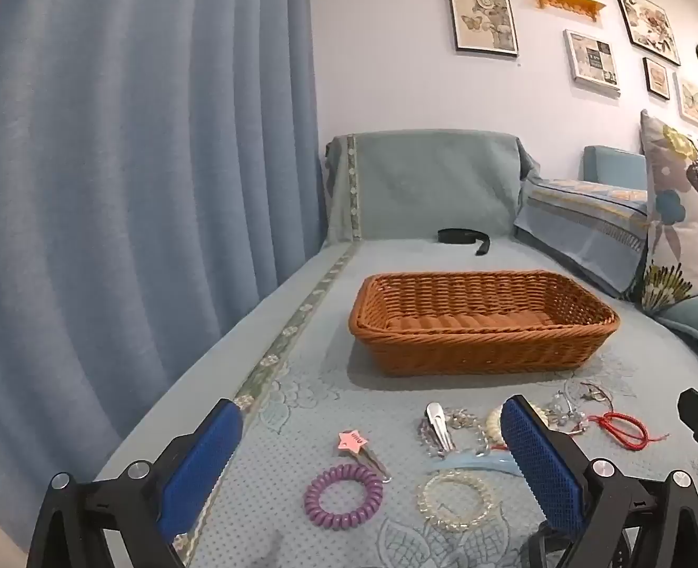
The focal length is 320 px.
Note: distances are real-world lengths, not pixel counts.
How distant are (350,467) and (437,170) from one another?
1.182 metres

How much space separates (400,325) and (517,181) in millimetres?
1053

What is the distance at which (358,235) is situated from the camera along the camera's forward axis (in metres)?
1.245

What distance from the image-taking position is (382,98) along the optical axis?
1278 millimetres

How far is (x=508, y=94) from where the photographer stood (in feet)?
3.843

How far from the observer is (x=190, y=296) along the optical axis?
1.735ft

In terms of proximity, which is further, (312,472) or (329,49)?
(329,49)

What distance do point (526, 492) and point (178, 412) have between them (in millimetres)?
350

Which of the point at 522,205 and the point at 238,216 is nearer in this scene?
the point at 238,216

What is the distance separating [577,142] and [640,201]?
95.2 cm

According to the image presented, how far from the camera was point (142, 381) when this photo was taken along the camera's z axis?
398 mm

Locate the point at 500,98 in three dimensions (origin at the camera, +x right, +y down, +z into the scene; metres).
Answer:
(0.663, -0.861, 1.185)

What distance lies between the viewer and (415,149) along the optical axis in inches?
47.00

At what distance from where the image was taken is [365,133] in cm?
123.8

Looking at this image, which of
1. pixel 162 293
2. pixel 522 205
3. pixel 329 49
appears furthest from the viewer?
pixel 329 49

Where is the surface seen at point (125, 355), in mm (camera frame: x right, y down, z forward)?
(-324, 94, 378)

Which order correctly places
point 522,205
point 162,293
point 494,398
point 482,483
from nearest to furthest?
point 482,483, point 494,398, point 162,293, point 522,205

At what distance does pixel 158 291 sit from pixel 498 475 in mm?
526

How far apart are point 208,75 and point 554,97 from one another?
1.454 metres

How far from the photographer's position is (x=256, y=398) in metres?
0.319

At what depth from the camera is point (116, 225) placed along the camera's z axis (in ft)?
1.187

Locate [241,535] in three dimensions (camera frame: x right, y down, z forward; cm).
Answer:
(-7.6, 16.4, 15.9)

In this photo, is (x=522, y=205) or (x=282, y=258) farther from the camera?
(x=522, y=205)
